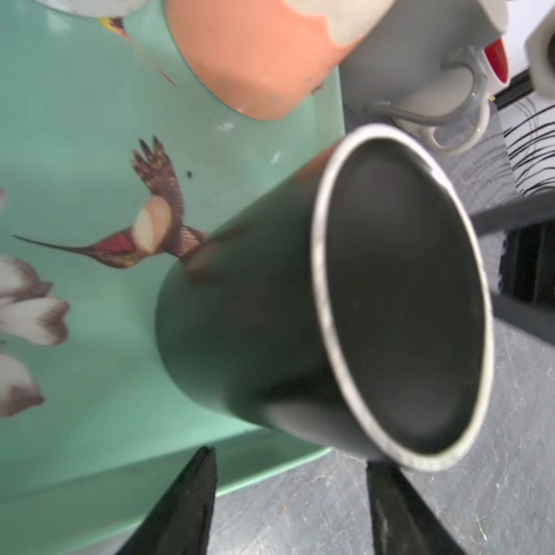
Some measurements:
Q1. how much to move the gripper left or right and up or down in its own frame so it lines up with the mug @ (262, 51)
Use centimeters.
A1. Left by 1.3 cm / up by 11.2 cm

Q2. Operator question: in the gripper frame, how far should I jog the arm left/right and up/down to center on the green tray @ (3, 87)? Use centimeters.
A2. Left by 10.2 cm / up by 9.6 cm

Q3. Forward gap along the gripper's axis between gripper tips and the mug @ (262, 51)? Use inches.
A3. 4.2 in

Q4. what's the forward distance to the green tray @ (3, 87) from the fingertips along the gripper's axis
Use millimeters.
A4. 65 mm

